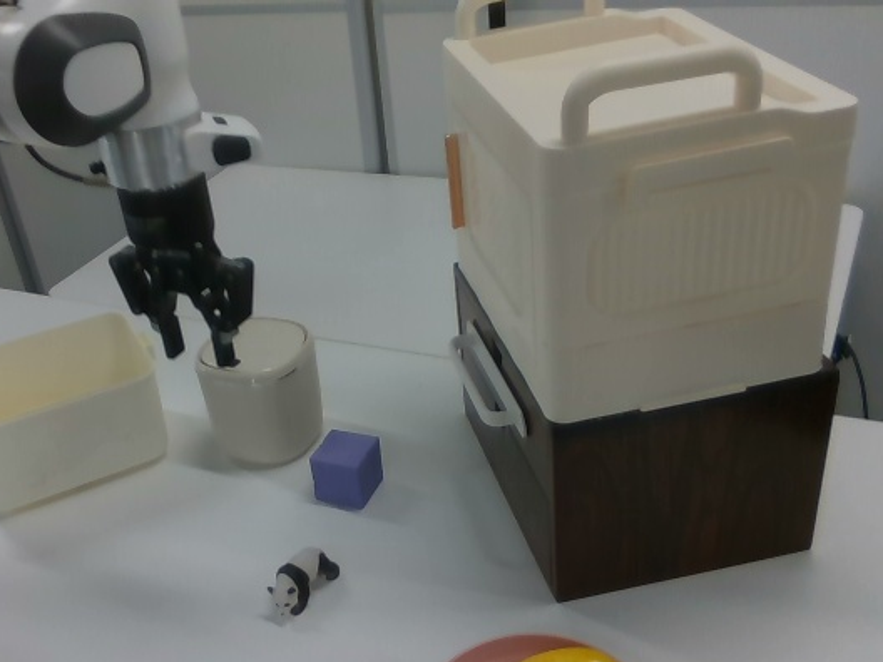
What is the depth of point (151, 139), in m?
0.789
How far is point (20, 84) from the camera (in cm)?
68.5
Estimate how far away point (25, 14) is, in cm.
70.0
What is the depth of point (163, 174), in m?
0.805
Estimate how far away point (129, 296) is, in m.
0.922
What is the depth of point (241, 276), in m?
0.859
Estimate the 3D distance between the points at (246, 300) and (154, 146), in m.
0.158
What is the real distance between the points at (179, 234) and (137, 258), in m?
0.073
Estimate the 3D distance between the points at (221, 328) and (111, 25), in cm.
27.3
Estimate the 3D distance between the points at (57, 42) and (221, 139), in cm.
16.4
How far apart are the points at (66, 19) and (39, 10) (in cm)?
2.0
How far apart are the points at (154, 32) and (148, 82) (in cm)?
4.1
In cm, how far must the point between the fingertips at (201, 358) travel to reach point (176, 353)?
2.7
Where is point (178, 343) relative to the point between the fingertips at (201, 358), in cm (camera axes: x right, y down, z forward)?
-2.3, -1.4, 0.9
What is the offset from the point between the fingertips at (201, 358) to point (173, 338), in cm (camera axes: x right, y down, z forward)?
-2.6, -1.9, 0.1
